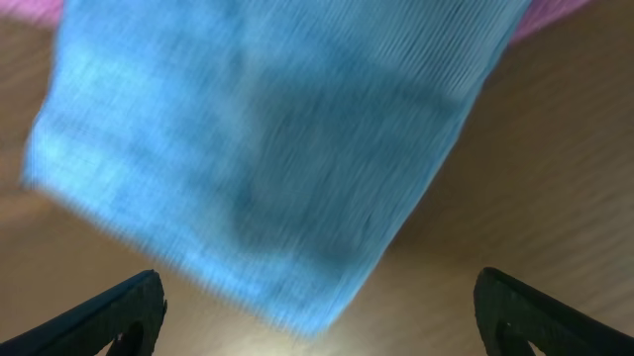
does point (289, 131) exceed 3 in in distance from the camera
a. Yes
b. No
a. Yes
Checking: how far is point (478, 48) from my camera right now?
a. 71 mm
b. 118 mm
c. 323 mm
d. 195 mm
b. 118 mm
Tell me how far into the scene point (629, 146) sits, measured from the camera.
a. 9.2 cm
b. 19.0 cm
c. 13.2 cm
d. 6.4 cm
c. 13.2 cm
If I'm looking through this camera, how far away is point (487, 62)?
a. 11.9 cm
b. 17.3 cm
a. 11.9 cm
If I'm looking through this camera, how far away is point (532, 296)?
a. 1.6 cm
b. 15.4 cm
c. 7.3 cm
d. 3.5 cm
c. 7.3 cm
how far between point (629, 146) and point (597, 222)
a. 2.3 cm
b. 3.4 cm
b. 3.4 cm
